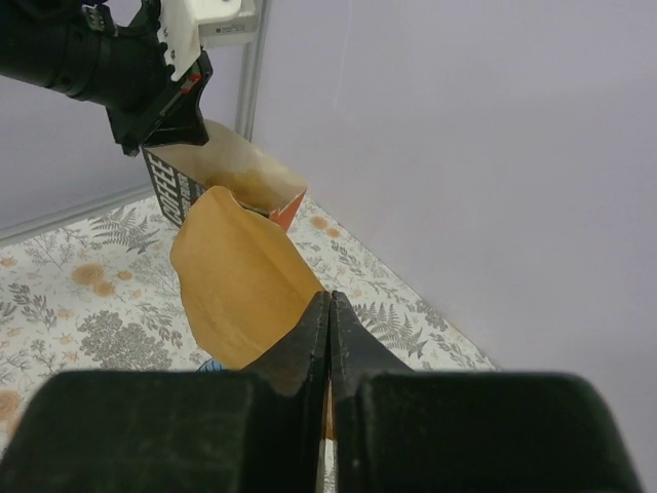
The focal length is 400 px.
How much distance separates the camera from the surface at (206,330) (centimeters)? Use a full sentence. The surface at (206,330) has a depth from the camera of 15.5 centimetres.
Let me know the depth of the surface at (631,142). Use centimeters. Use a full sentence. The surface at (631,142) appears at a camera distance of 47.9 centimetres.
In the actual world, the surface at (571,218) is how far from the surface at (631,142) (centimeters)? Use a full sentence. A straight line from the surface at (571,218) to the surface at (631,142) would be 12.2 centimetres long.
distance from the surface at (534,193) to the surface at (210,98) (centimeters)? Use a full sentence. Going straight from the surface at (534,193) to the surface at (210,98) covers 66.6 centimetres.
